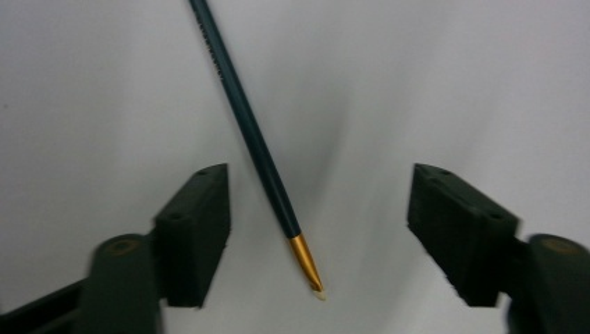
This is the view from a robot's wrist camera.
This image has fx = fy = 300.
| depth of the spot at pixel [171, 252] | 65 mm |
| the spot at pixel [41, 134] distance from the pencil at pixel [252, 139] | 74 mm |
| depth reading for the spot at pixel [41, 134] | 105 mm |
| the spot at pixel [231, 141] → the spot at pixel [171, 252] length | 63 mm |
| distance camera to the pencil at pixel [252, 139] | 118 mm |
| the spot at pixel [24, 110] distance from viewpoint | 102 mm |
